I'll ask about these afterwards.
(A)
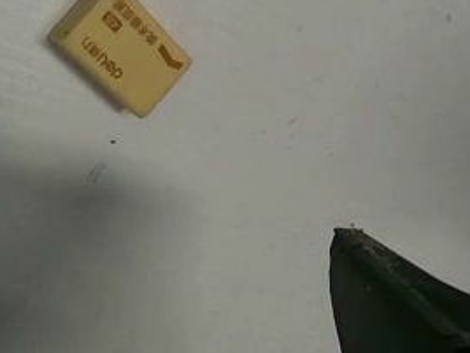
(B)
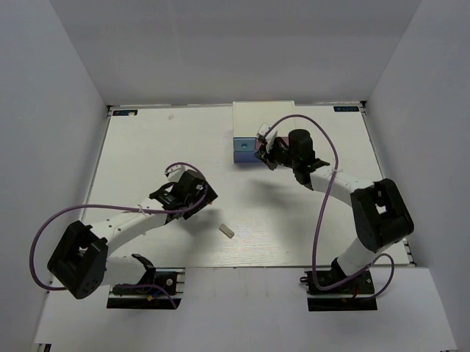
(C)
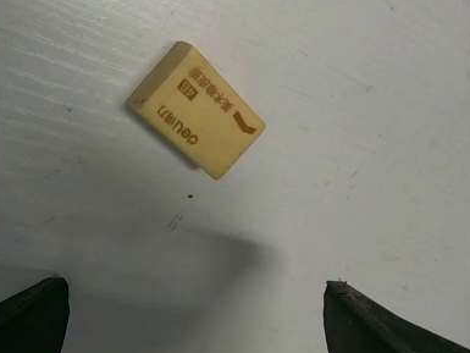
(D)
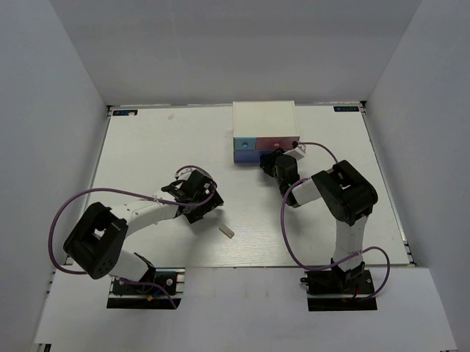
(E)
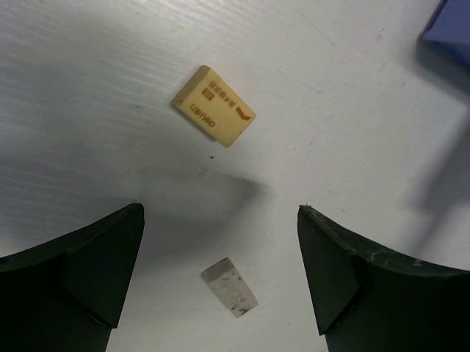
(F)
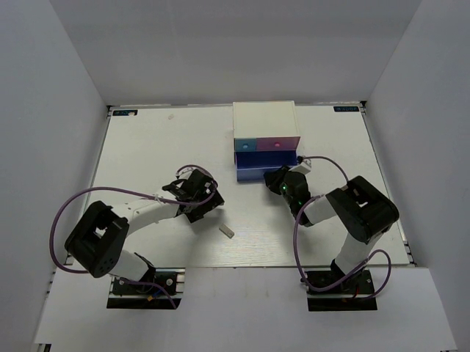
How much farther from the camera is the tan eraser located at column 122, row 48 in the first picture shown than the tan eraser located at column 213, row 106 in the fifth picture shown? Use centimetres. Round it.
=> 5
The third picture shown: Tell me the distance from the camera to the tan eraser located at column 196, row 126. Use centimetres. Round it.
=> 13
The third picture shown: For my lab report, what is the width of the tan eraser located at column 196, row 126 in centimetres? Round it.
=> 2
